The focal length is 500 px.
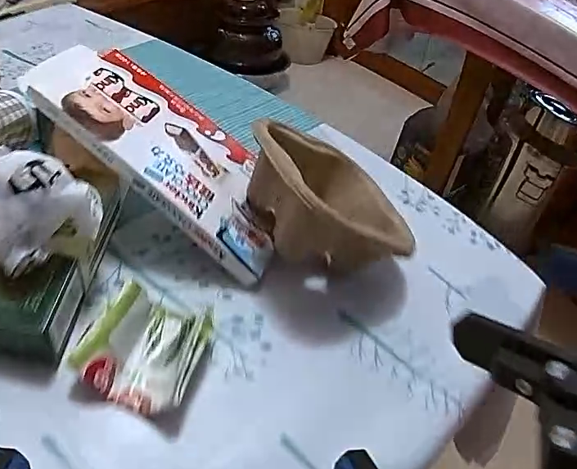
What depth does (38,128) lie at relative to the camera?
0.948ft

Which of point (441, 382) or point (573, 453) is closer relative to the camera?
point (573, 453)

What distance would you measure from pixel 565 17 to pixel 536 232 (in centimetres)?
76.8

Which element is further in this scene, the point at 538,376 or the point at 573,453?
the point at 538,376

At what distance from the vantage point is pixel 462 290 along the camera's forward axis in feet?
1.069

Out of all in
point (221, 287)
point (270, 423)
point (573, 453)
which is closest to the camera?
point (573, 453)

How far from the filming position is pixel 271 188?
0.920 feet

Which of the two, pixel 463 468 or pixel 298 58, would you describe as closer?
pixel 463 468

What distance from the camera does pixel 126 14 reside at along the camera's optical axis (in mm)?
1482

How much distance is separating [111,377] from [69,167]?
123mm

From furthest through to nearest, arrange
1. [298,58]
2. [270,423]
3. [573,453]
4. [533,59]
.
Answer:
[298,58], [533,59], [270,423], [573,453]

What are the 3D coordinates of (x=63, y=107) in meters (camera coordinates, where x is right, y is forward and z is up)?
(-0.113, 0.239, 0.070)

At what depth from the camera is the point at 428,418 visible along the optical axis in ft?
0.825

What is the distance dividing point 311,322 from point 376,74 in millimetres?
2133

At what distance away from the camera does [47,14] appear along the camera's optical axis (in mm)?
562

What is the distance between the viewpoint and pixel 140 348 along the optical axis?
24.0 centimetres

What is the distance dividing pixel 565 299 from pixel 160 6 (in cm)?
160.1

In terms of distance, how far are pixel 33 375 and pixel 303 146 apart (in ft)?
0.655

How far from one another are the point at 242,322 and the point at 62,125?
0.144m

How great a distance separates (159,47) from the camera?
1.643ft

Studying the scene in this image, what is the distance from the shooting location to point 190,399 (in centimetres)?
23.0

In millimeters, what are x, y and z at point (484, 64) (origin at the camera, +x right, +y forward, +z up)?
(459, 1056, 399)

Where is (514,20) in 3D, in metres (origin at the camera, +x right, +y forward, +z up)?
(0.444, 0.835, 0.418)
